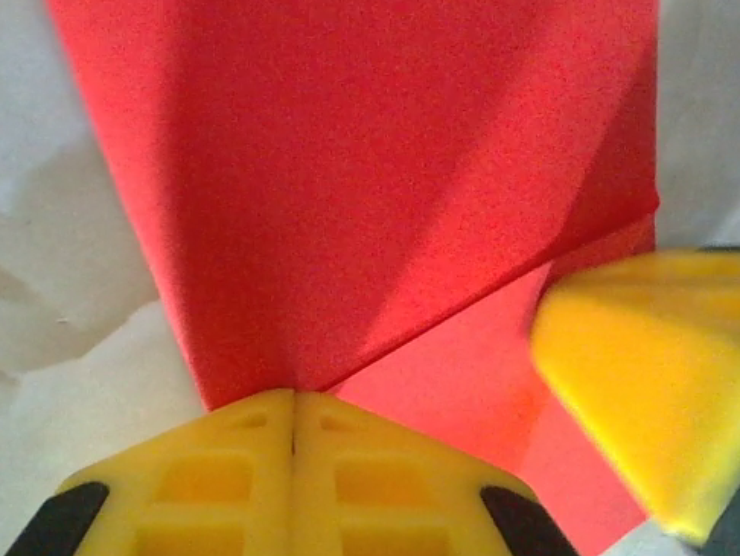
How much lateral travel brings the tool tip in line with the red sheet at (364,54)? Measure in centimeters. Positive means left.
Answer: -1
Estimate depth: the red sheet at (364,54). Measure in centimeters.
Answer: 8
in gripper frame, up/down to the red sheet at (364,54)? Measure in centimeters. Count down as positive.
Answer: -5
